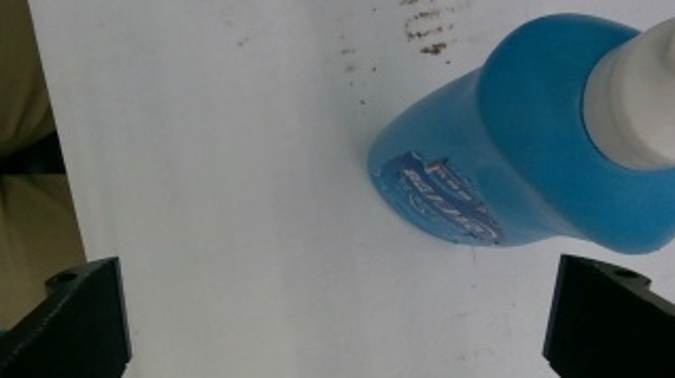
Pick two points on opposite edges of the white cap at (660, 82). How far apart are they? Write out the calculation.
True size ≈ 3.2 cm
Endpoints: (660, 24), (660, 166)
Apparent size = 166 - 24 = 142 px
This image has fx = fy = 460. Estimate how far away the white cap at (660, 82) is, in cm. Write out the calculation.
Depth = focal length * true size / apparent size = 460 * 3.2 / 142 = 10.4 cm
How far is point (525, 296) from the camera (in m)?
0.289
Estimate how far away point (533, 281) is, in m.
0.289
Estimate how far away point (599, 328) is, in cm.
8.4
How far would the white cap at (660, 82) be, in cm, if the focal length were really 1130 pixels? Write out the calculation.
Depth = focal length * true size / apparent size = 1130 * 3.2 / 142 = 25.5 cm
